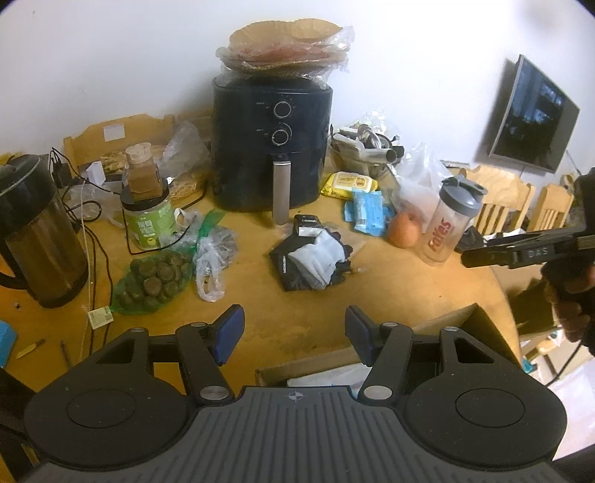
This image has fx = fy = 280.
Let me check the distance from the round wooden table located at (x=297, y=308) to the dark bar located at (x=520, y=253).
~32.6 centimetres

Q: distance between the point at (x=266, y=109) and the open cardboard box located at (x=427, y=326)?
~40.6 centimetres

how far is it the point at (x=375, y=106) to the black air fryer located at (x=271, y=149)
~58.0 centimetres

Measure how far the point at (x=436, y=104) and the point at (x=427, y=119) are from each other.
~7.5 centimetres

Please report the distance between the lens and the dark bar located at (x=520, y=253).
~17.9 centimetres

